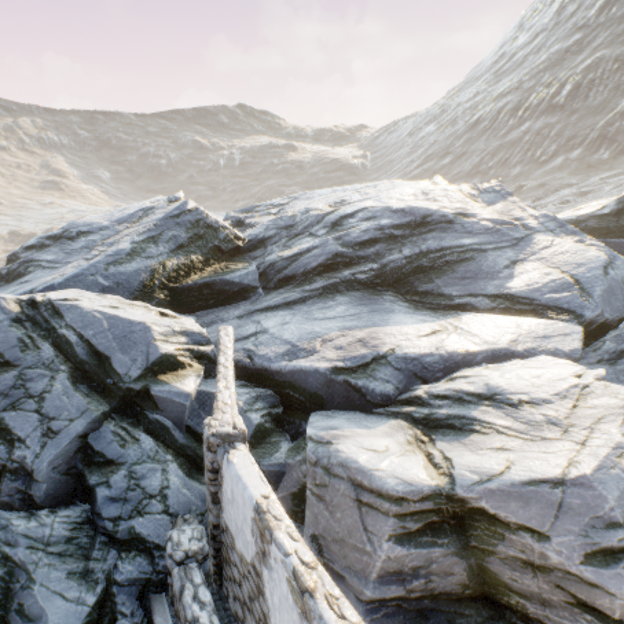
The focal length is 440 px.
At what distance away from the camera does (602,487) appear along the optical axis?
24.3ft

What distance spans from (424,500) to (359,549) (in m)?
1.50

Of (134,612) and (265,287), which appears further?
(265,287)

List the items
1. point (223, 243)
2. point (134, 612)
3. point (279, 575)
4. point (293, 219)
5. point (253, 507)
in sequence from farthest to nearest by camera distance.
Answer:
point (293, 219)
point (223, 243)
point (134, 612)
point (253, 507)
point (279, 575)

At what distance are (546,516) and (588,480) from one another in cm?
87

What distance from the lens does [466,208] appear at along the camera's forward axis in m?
19.3

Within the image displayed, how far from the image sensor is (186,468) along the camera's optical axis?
9.80 meters

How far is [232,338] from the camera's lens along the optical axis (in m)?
12.7

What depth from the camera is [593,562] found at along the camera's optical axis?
277 inches

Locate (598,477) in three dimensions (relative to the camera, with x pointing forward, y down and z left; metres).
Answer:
(7.52, 2.52, -4.35)

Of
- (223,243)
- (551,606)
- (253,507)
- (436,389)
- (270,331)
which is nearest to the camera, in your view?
(253,507)

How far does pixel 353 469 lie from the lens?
8.66 m

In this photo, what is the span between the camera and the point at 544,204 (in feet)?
202

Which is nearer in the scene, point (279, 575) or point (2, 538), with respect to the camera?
point (279, 575)

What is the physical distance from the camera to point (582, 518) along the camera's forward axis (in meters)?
7.26

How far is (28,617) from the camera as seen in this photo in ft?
24.5

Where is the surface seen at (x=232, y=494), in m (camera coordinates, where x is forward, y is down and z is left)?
(7.14, 2.90, 1.30)

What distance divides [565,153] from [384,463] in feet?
276

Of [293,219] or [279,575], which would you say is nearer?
[279,575]

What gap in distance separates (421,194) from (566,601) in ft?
53.1

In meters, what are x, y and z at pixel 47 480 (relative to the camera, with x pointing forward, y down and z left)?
(8.34, 3.31, 5.23)

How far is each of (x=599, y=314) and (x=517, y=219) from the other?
5.85 metres

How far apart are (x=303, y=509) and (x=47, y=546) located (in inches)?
201
